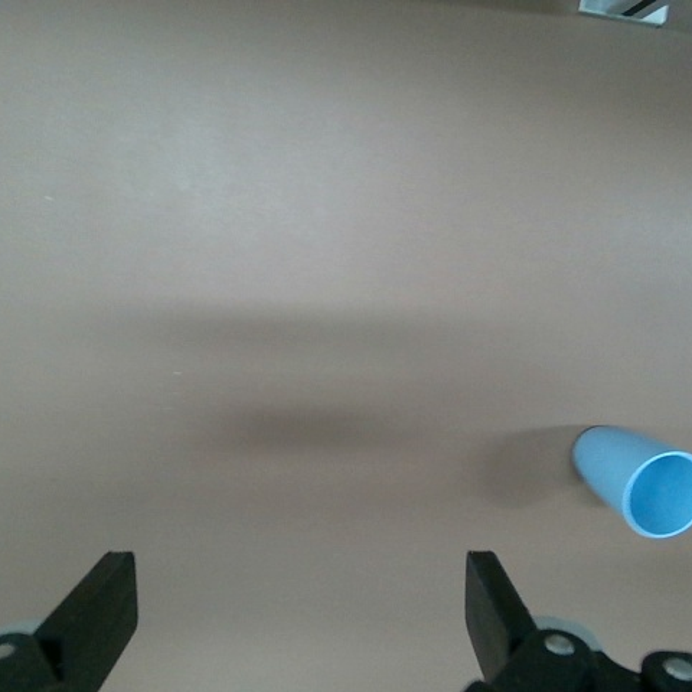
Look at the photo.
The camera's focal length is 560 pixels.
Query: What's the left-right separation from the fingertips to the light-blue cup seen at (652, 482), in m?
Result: From here, 0.291 m right.
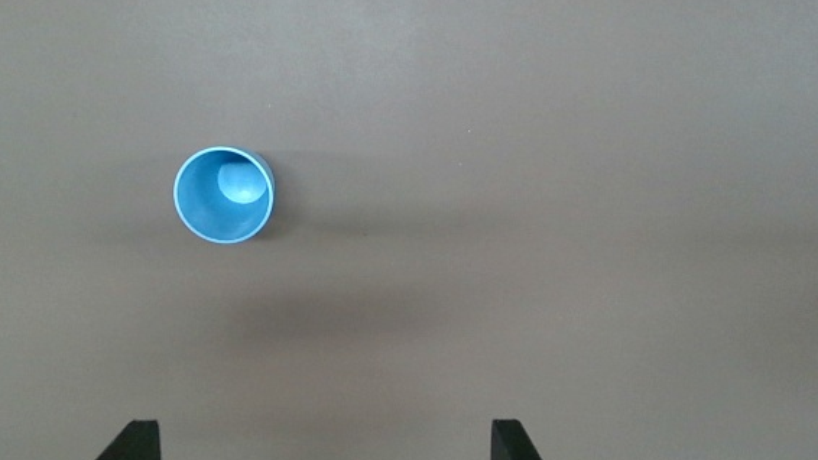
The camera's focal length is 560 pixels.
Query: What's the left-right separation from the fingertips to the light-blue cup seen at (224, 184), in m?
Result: From here, 0.125 m left.
